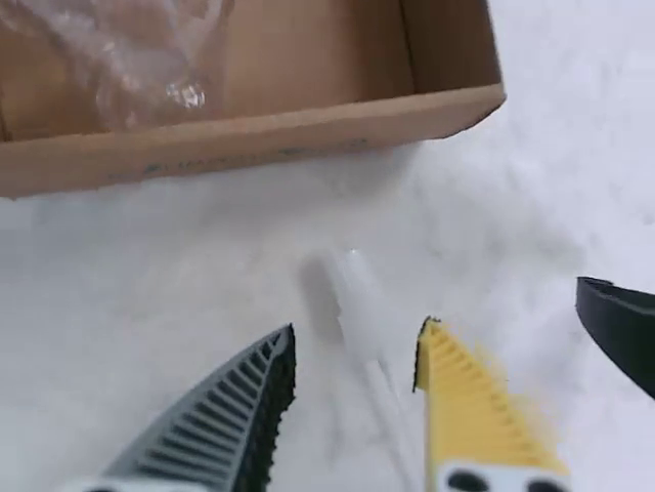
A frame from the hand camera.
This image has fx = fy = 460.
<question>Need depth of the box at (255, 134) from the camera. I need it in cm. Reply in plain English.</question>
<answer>The z-distance from the camera to the box at (255, 134) is 12.5cm.</answer>
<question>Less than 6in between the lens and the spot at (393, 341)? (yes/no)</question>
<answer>No</answer>
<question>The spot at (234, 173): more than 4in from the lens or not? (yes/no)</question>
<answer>Yes</answer>
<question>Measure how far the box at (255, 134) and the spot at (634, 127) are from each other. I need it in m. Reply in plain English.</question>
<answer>The distance from the box at (255, 134) to the spot at (634, 127) is 0.197m.</answer>
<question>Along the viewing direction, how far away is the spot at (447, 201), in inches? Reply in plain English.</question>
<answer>The spot at (447, 201) sits 7.7in from the camera.</answer>
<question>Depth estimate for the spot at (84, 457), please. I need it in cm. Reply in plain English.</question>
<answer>Seen from the camera, the spot at (84, 457) lies at a depth of 15.5cm.</answer>
